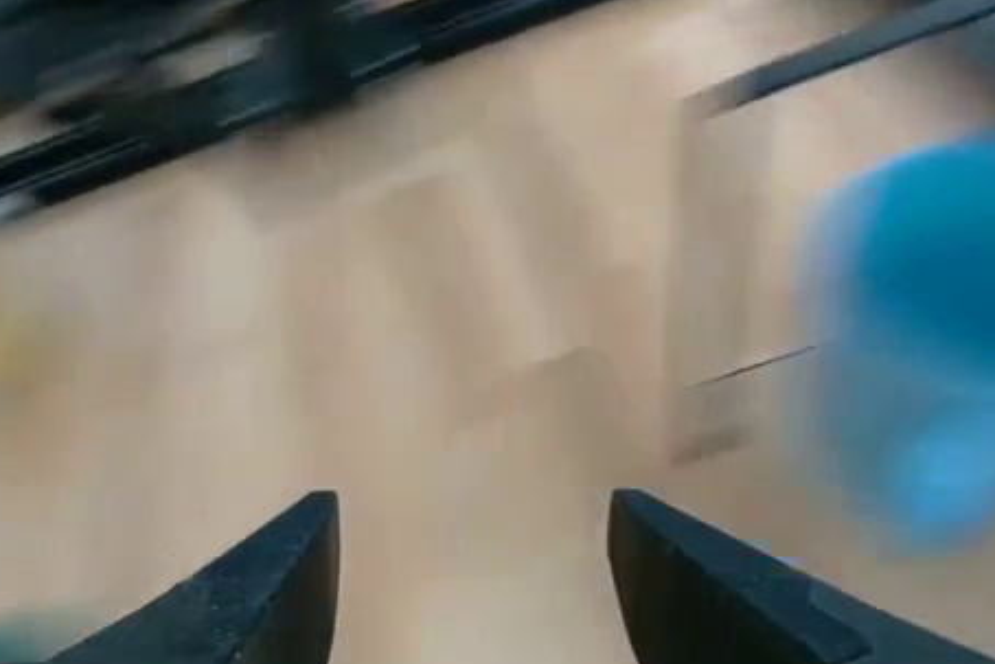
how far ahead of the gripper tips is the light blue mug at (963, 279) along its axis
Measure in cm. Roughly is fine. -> 12 centimetres in the pointing direction.
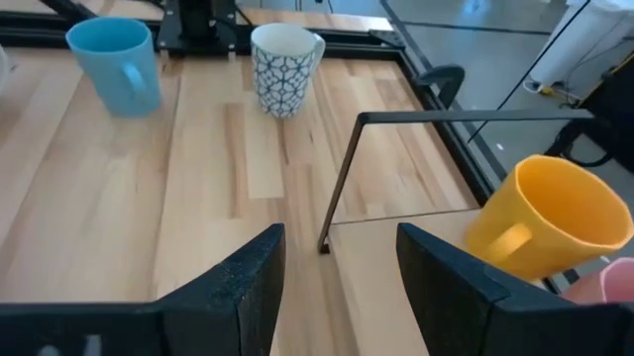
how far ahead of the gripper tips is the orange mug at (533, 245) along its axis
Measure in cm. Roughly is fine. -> 11 centimetres in the pointing direction.
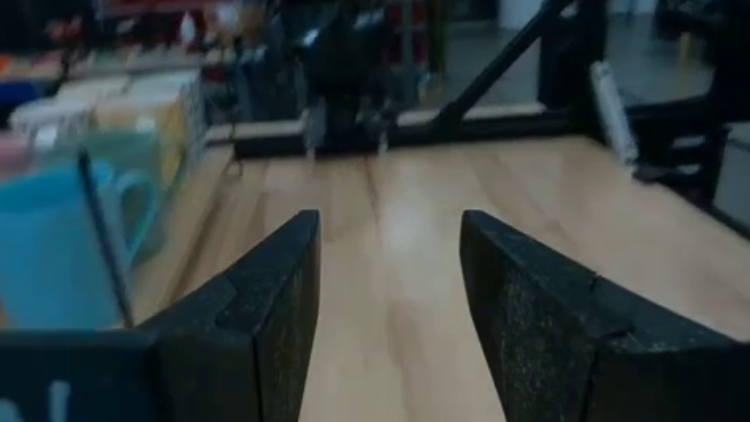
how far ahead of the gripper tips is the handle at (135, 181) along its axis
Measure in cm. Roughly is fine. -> 25 centimetres in the pointing direction.
